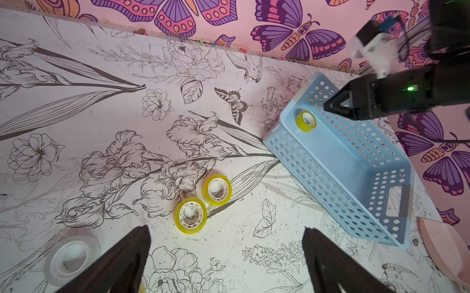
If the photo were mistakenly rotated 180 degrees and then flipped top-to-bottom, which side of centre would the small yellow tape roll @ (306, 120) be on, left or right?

left

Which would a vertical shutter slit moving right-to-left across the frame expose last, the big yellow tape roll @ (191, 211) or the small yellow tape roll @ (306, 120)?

the big yellow tape roll

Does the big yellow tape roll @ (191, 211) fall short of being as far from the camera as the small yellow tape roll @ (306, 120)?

yes

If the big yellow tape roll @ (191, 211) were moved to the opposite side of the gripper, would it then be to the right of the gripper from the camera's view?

yes

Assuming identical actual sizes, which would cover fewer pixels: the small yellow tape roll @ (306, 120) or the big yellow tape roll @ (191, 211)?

the small yellow tape roll

